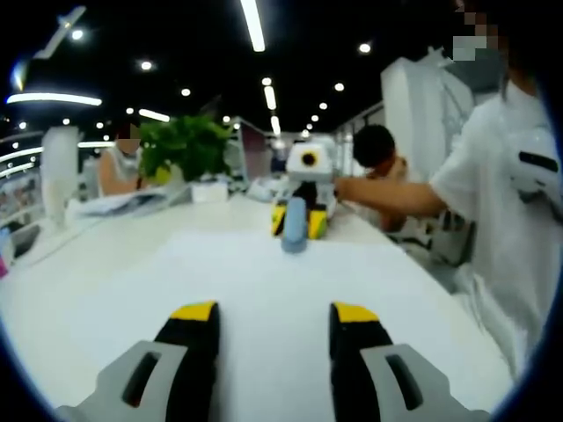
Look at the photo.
Q1. Please estimate how far the leafy green plant at <190, 142> lies from the grey-blue rounded punch handle at <294, 236>.
A1. 40.5 cm

Q2. What does the grey-blue rounded punch handle at <294, 236> measure across?
A2. 2.6 cm

